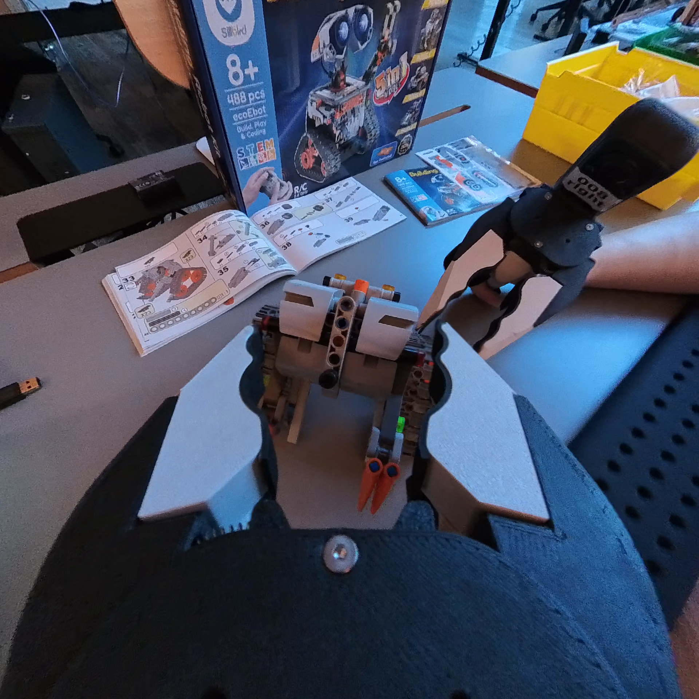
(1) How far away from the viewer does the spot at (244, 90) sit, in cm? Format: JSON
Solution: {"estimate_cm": 28.8}
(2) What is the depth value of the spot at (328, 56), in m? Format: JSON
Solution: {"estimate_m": 0.312}
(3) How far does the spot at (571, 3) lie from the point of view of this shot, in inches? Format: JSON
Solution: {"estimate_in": 116.5}
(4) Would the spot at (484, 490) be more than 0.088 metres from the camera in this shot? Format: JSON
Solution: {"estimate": false}
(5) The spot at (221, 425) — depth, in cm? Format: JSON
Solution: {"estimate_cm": 7.9}
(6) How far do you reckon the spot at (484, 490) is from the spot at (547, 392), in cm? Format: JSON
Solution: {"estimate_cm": 27.6}
